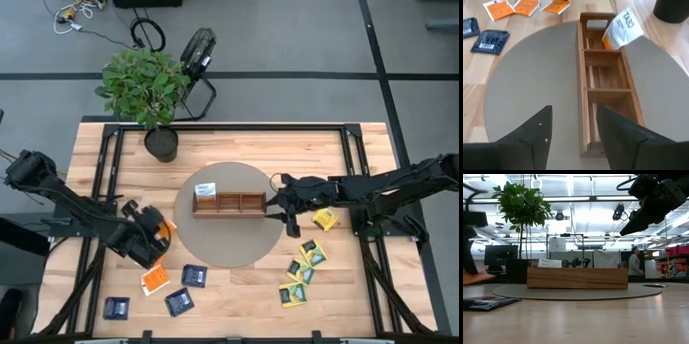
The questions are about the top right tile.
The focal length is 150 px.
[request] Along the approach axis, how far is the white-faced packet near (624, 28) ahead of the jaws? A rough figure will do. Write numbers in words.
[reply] one hundred eighty-three millimetres
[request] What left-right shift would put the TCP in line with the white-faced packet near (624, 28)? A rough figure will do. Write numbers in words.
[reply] right by ninety-seven millimetres
